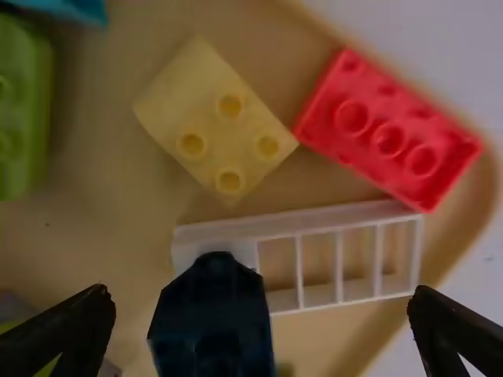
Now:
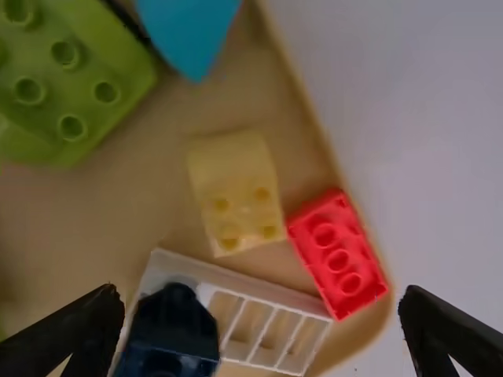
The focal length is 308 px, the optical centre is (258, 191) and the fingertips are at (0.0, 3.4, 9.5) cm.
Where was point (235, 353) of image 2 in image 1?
[320, 299]
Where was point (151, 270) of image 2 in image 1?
[177, 252]
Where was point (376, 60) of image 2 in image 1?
out of view
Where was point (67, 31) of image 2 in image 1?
out of view
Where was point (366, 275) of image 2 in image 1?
[438, 140]
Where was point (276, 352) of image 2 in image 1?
[369, 278]
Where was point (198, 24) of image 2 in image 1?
out of view
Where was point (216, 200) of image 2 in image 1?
[188, 143]
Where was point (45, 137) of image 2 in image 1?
out of view
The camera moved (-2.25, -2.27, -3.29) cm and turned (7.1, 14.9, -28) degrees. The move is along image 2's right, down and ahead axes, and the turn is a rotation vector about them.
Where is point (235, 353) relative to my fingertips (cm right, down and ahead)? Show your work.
Match in image 1: (320, 299)
Lens distortion: small
Without the rotation = (320, 299) rotated by (-7.1, -14.9, 28) degrees = (172, 341)
Parallax in x = 172 - 235 = -63 px
Pixels from centre = 172 - 258 = -86 px
Depth = (focal length * move right - pixels from centre * move ahead) / parallax = (308 * (-2.25) - (-86) * (-3.29)) / (-63) = (-693 - 282.94) / (-63) = -975.94 / (-63) = 15.5 cm
Right of the camera: about -1.2 cm
Down from the camera: about 8.3 cm
Offset = (right, down, depth) - fingertips = (-1.2, 8.3, 15.5) - (0.0, 3.4, 9.5) = (-1.2, 4.9, 6.0) cm
Would the fingertips close on that exact spot? no
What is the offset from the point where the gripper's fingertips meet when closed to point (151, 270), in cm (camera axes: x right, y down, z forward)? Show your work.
Match in image 1: (177, 252)
Lens distortion: small
Without the rotation = (177, 252) rotated by (-7.1, -14.9, 28) degrees = (49, 228)
Parallax in x = 49 - 151 = -102 px
Pixels from centre = 49 - 258 = -209 px
Depth = (focal length * move right - pixels from centre * move ahead) / parallax = (308 * (-2.25) - (-209) * (-3.29)) / (-102) = (-693 - 687.61) / (-102) = -1380.61 / (-102) = 13.5 cm
Right of the camera = (x - centre x) * depth / focal length = (151 - 258) * 13.5 / 308 = -4.7 cm
Down from the camera = (y - centre y) * depth / focal length = (270 - 191) * 13.5 / 308 = 3.5 cm
Offset = (right, down, depth) - fingertips = (-4.7, 3.5, 13.5) - (0.0, 3.4, 9.5) = (-4.7, 0.1, 4.0) cm
Would the fingertips close on that exact spot? no
